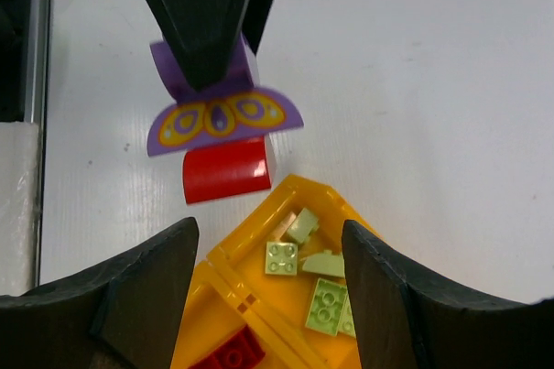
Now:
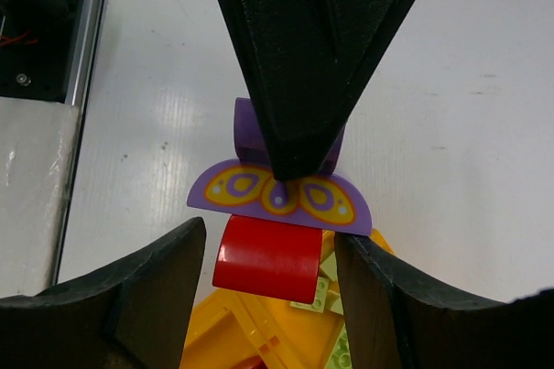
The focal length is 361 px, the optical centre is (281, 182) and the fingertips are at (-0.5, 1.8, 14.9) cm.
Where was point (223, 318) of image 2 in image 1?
[205, 292]
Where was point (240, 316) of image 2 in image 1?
[220, 288]
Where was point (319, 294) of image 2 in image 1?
[290, 258]
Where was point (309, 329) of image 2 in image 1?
[288, 293]
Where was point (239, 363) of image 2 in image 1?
[227, 333]
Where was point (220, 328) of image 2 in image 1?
[204, 303]
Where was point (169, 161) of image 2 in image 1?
[133, 161]
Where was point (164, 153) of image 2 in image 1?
[127, 154]
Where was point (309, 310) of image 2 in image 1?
[283, 275]
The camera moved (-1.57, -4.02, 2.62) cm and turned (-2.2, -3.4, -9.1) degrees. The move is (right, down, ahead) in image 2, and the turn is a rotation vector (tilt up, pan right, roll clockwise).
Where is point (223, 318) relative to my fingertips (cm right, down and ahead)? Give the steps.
Match in image 1: (205, 292)
Lens distortion: small
Corrected for the turn = (205, 292) rotated by (2.2, 3.4, 9.1) degrees = (213, 264)
Parallax in y = 264 - 318 = -54 px
Pixels from centre = 264 - 182 = 82 px
Depth = (focal length · move down - pixels from centre · move ahead) / parallax = (361 · (-4.02) - 82 · 2.62) / (-54) = (-1451.22 - 214.84) / (-54) = -1666.06 / (-54) = 30.9 cm
Right of the camera = (x - centre x) · depth / focal length = (223 - 281) · 30.9 / 361 = -5.0 cm
Down from the camera = (y - centre y) · depth / focal length = (318 - 182) · 30.9 / 361 = 11.6 cm
From the fingertips = (right, down, depth) - fingertips = (-5.0, 11.6, 30.9) - (-0.5, 1.8, 14.9) = (-4.5, 9.8, 16.0) cm
Between the fingers? no
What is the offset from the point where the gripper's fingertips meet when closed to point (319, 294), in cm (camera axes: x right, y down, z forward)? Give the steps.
Match in image 1: (290, 258)
Lens distortion: small
Corrected for the turn = (290, 258) rotated by (2.2, 3.4, 9.1) degrees = (300, 246)
Parallax in y = 246 - 294 = -48 px
Pixels from centre = 246 - 182 = 64 px
Depth = (focal length · move down - pixels from centre · move ahead) / parallax = (361 · (-4.02) - 64 · 2.62) / (-48) = (-1451.22 - 167.68) / (-48) = -1618.9 / (-48) = 33.7 cm
Right of the camera = (x - centre x) · depth / focal length = (319 - 281) · 33.7 / 361 = 3.5 cm
Down from the camera = (y - centre y) · depth / focal length = (294 - 182) · 33.7 / 361 = 10.5 cm
From the fingertips = (right, down, depth) - fingertips = (3.5, 10.5, 33.7) - (-0.5, 1.8, 14.9) = (4.0, 8.7, 18.8) cm
Between the fingers? no
